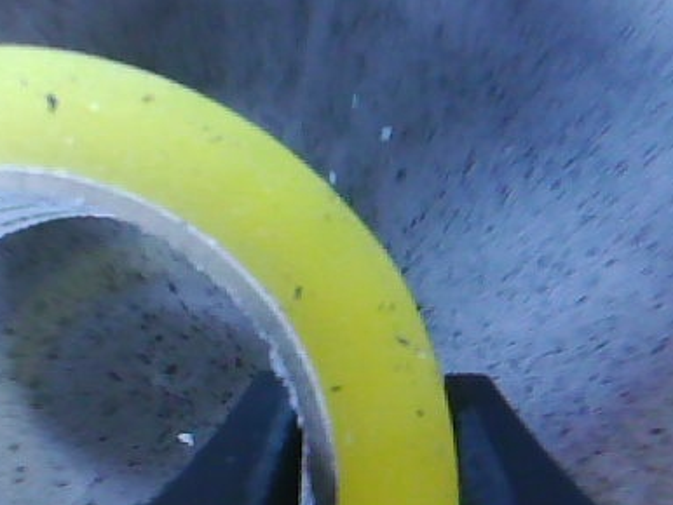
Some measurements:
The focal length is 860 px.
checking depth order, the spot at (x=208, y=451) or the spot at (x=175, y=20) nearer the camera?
The spot at (x=208, y=451).
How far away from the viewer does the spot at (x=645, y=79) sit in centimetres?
24.4 cm.
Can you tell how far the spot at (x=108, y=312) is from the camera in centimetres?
20.9 cm.
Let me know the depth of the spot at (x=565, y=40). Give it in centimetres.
24.2 cm.
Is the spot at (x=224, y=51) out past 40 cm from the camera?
No.
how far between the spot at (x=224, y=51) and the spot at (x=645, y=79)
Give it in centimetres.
12.0 cm.
